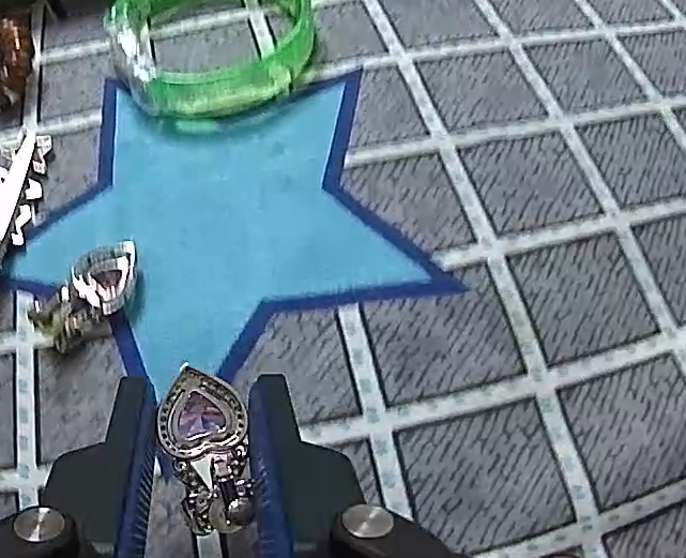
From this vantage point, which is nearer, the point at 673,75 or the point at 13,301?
the point at 13,301

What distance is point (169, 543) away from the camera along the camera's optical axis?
0.14m

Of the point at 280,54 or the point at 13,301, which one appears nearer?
the point at 13,301

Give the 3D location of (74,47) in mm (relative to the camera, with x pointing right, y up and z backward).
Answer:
(-99, 87, -222)

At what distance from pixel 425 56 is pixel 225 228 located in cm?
9.5

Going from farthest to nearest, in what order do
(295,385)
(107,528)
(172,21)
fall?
1. (172,21)
2. (295,385)
3. (107,528)

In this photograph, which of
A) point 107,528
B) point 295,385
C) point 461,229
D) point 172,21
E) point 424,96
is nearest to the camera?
point 107,528

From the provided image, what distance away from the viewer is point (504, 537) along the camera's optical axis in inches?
5.55

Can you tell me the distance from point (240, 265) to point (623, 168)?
4.85 inches

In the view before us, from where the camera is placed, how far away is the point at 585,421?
155 millimetres

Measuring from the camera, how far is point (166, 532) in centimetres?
14.0

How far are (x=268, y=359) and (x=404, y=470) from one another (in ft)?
0.14

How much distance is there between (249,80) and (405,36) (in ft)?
0.20

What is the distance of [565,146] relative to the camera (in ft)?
0.65

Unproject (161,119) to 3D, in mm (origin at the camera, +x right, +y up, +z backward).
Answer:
(-58, 52, -203)

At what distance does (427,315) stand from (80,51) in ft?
0.52

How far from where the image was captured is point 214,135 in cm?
19.9

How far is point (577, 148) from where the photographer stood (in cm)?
19.8

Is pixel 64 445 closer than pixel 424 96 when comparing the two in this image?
Yes

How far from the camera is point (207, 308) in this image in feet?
0.56

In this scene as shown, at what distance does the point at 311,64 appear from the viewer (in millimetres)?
216

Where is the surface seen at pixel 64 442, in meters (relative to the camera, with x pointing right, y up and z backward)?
(-0.067, -0.042, -0.149)

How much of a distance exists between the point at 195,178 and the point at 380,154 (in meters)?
0.06
